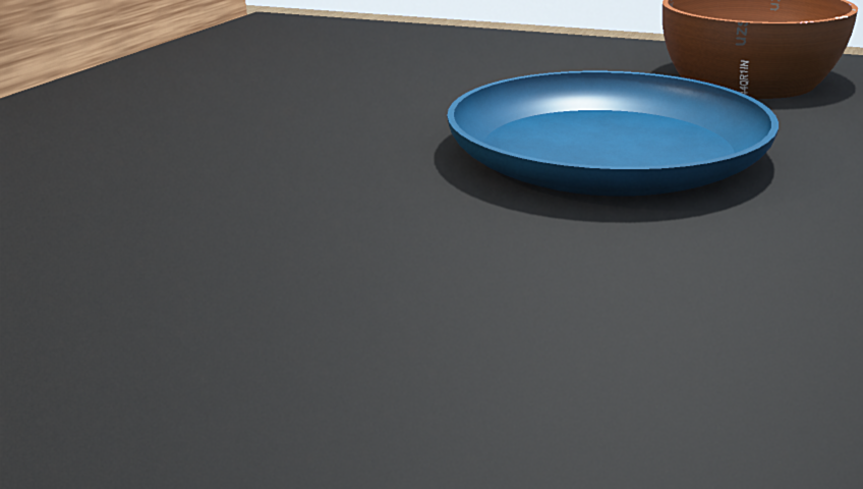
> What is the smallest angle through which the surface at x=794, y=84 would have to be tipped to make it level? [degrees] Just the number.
59
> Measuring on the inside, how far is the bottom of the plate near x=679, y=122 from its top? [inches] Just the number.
0.9
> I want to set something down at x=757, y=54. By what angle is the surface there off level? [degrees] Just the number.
77
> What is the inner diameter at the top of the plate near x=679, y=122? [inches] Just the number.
7.8
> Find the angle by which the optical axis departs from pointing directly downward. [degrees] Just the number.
65
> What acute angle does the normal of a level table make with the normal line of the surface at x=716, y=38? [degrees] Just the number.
84
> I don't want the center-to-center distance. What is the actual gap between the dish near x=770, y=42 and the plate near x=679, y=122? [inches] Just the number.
1.8
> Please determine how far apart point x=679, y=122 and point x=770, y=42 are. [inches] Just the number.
3.8
